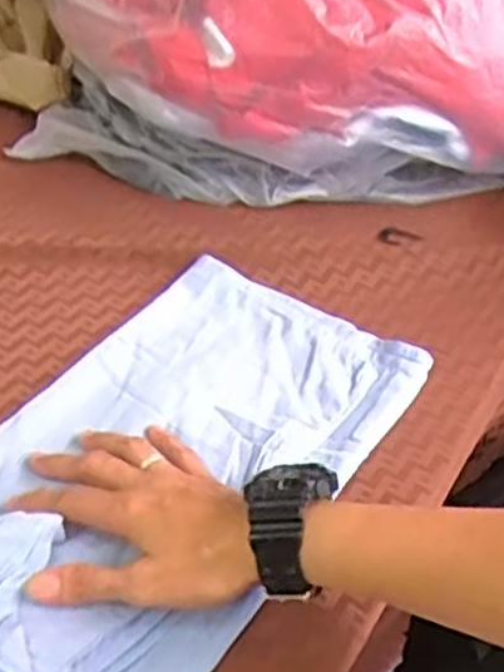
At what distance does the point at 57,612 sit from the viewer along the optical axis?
18.52 inches

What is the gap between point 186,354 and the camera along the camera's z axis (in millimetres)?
631

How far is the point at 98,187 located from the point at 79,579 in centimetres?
38.5

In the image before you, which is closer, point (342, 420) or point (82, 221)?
point (342, 420)

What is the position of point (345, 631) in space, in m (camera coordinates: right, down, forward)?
(0.053, 0.166, 0.488)

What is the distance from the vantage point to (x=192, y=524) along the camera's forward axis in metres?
0.468

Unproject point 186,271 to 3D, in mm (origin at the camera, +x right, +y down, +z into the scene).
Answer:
(-51, -52, 692)

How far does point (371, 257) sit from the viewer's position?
2.313 ft

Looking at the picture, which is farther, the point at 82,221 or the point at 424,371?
the point at 82,221

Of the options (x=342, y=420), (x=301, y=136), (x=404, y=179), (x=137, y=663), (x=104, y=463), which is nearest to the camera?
(x=137, y=663)

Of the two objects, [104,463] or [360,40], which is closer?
[104,463]

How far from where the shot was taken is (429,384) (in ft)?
2.022

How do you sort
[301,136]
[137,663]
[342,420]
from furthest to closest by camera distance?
[301,136]
[342,420]
[137,663]

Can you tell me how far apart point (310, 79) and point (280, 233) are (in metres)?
0.139

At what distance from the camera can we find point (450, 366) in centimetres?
63.0

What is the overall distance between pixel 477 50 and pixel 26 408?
16.63 inches

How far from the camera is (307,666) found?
47.3 centimetres

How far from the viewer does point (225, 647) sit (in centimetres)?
47.0

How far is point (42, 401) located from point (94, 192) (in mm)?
228

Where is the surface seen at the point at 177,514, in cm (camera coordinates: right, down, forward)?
(-4.0, 9.6, 47.4)

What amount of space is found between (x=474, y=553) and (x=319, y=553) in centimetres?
7.8

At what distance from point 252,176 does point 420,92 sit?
6.34 inches

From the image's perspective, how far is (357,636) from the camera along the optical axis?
1.597ft
